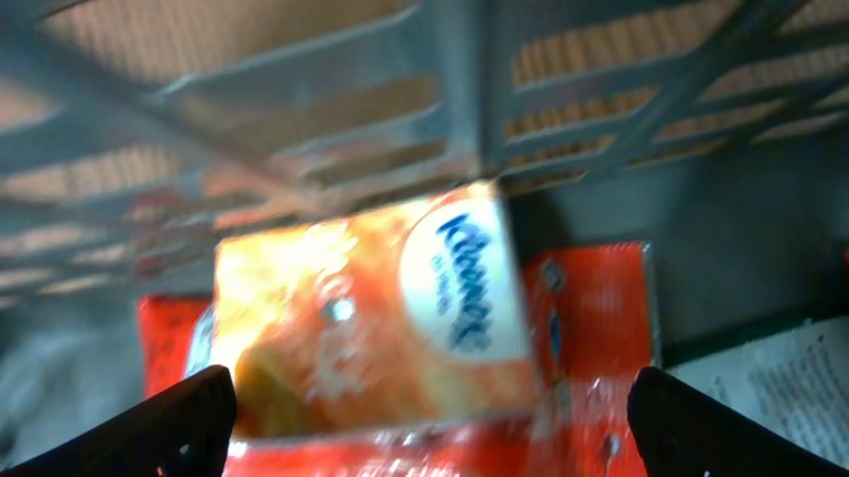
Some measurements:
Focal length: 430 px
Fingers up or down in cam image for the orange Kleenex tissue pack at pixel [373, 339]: up
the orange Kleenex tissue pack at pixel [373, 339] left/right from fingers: left by 0.4 inches
